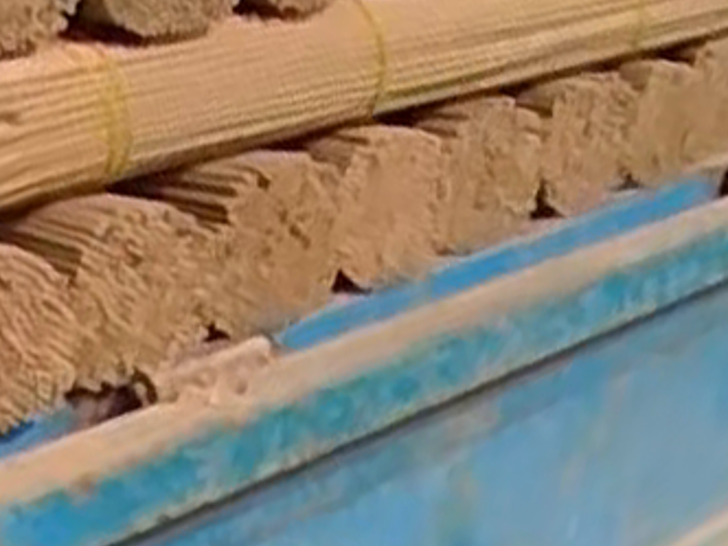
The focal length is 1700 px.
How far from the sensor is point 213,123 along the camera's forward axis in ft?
2.23

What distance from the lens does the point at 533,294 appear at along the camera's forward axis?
31.19 inches

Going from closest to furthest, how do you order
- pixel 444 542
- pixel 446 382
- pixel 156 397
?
pixel 156 397
pixel 446 382
pixel 444 542

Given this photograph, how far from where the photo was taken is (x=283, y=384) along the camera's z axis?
2.228 feet

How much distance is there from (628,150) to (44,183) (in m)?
0.37

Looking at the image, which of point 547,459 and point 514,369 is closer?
point 514,369

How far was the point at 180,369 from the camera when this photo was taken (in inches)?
26.41

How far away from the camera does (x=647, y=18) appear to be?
88.6 cm

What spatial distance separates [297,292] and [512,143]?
15.7cm

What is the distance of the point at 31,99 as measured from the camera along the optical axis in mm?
622

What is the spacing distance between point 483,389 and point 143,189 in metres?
0.19

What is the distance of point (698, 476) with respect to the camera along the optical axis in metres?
0.96

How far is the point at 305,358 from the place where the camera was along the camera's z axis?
696 millimetres

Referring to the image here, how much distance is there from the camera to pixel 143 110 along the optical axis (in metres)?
0.66

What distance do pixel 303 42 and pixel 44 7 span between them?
0.12m

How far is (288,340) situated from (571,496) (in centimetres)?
22.9

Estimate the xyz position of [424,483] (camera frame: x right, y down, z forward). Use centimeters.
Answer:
(2.8, 9.8, 78.9)

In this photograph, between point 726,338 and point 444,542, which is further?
point 726,338

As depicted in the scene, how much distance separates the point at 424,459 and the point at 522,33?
208mm

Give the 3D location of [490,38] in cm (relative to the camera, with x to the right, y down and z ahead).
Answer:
(6.0, -10.9, 80.3)

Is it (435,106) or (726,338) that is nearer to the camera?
(435,106)

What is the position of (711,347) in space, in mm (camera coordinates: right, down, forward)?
(197, 42, 949)

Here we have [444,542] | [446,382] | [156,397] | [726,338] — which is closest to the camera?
[156,397]
